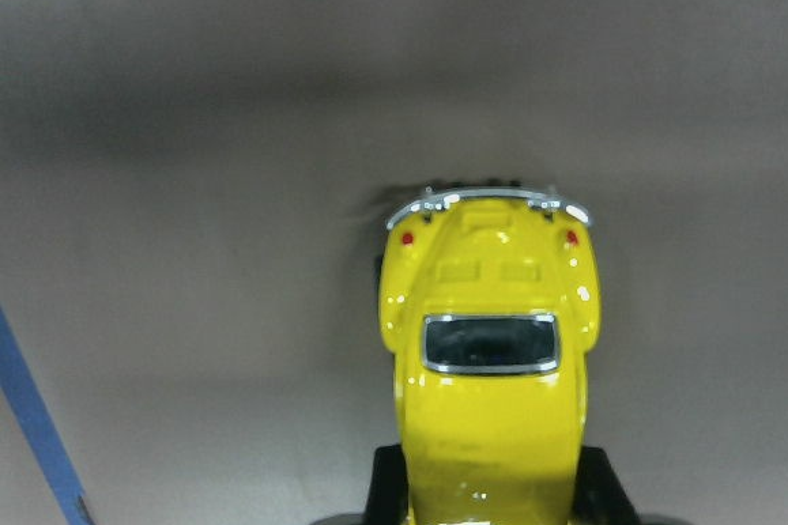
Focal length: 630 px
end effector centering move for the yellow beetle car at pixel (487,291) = Left by 0.00 metres, then up by 0.06 metres
